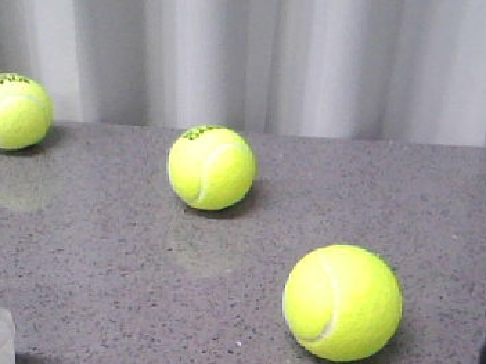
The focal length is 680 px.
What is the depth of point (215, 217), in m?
0.535
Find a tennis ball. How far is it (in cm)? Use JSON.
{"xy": [342, 298], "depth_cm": 36.9}
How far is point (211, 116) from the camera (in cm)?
68.0
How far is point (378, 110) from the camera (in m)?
0.686
